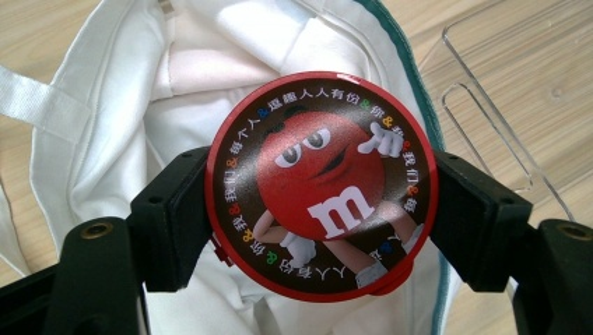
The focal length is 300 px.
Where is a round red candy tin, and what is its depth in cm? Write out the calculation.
Position in the image: (322, 184)
Opposite edges: (206, 187), (437, 187)
Apparent size = 437 - 206 = 231 px
Physical size ~ 5.9 cm
Distance from the camera = focal length * physical size / apparent size = 300 * 5.9 / 231 = 7.7 cm
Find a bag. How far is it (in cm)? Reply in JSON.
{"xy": [160, 70], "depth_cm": 23.0}
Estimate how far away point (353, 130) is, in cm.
7.6
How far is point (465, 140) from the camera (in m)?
0.269
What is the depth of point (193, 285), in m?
0.180
